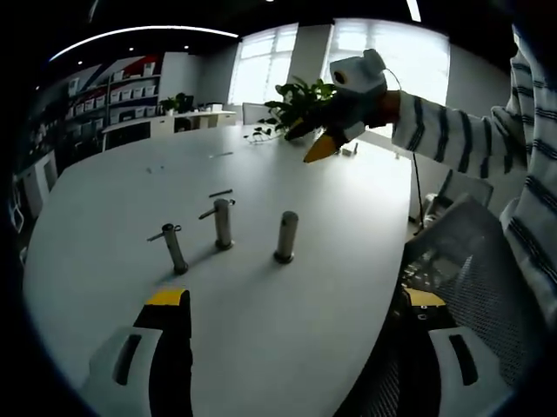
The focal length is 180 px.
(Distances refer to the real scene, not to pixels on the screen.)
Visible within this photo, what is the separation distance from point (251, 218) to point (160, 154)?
0.508 m

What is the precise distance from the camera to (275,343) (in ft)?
0.455

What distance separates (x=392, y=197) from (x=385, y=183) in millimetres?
135

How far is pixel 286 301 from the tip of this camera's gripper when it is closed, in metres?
0.077

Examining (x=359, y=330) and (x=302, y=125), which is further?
(x=302, y=125)

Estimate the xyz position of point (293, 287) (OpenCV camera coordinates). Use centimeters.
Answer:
(0.3, 8.6, 19.8)

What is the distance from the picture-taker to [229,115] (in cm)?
284.1

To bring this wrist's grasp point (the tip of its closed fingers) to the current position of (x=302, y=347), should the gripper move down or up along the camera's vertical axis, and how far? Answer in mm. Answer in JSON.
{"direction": "down", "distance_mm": 68}

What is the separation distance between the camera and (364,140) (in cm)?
222.0

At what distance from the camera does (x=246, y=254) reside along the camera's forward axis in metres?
0.229

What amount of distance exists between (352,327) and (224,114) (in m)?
3.434

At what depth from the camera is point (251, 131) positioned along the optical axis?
104.4 cm

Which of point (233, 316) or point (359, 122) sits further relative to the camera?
point (359, 122)

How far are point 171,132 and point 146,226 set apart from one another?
9.264 ft

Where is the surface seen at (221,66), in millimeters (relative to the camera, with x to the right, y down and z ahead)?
(-1782, -3731, 3322)

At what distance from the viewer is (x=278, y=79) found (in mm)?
2712

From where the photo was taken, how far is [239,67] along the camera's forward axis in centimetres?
306.7

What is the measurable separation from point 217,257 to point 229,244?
25 millimetres

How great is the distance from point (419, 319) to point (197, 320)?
181 millimetres

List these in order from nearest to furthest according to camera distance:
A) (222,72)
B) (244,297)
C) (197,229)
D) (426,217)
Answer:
(244,297)
(197,229)
(426,217)
(222,72)

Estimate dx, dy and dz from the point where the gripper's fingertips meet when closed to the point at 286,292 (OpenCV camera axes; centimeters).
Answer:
(-0.9, 3.1, 7.7)

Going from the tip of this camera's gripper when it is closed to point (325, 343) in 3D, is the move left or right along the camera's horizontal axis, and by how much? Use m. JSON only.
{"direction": "right", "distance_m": 0.029}

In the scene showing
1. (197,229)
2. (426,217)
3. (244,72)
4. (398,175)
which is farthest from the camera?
(244,72)

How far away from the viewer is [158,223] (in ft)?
0.780

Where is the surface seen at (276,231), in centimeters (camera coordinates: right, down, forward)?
(-2.3, 2.9, 27.9)

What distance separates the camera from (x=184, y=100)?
264.4cm

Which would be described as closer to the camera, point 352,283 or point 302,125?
point 352,283
